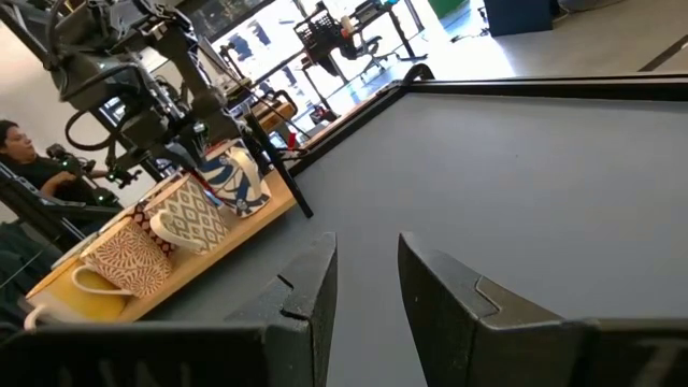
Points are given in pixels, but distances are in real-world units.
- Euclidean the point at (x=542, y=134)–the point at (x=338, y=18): 284.2 cm.
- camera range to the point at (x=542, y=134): 35.7 cm.
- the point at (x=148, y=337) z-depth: 3.3 cm.
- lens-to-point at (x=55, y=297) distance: 48.6 cm.
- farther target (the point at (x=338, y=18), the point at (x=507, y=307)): The point at (x=338, y=18).
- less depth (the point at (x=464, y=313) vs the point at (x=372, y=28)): The point at (x=464, y=313).
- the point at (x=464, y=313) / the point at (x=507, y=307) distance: 0.8 cm.
